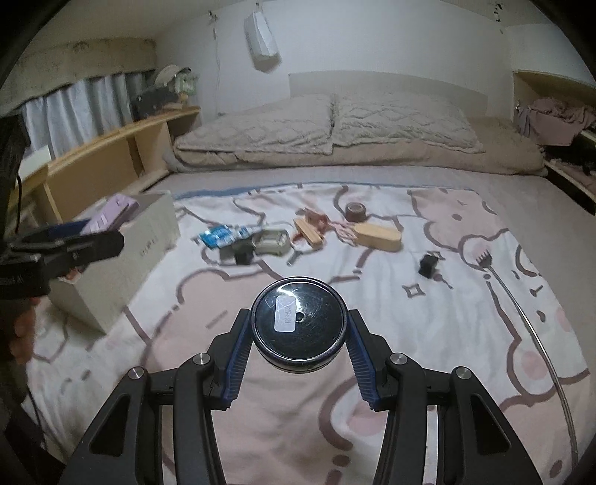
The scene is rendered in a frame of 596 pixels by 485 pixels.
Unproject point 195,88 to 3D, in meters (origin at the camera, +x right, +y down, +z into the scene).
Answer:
(-0.614, -0.974, 0.965)

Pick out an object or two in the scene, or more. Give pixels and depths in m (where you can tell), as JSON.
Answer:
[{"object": "wooden block", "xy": [378, 233], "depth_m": 0.370}, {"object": "white box", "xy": [123, 257]}, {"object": "round black tin", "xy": [297, 324], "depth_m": 0.103}, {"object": "tape roll", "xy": [356, 211], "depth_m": 0.434}, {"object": "long fork", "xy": [495, 276], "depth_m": 0.271}, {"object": "grey case", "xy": [274, 243], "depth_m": 0.398}]

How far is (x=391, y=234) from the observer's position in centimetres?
36.6

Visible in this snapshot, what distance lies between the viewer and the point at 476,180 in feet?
2.006

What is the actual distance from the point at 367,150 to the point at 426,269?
0.641 m

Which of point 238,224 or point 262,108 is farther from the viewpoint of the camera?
point 262,108

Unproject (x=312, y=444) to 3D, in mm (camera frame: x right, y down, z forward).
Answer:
(10, 167, 153)

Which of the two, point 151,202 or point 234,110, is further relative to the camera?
point 234,110

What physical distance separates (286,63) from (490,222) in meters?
1.186

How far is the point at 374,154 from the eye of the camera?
0.775m

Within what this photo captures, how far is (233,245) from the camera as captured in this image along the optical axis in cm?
39.8

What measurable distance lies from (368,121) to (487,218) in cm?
60.6

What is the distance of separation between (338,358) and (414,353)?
0.085 metres

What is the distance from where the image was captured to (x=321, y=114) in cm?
84.1

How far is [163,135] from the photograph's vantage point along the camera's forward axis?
88.2 centimetres

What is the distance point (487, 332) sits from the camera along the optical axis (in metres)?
0.204

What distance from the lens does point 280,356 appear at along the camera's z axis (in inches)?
3.64

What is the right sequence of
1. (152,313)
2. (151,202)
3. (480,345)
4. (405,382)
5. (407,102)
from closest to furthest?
(405,382), (480,345), (152,313), (151,202), (407,102)
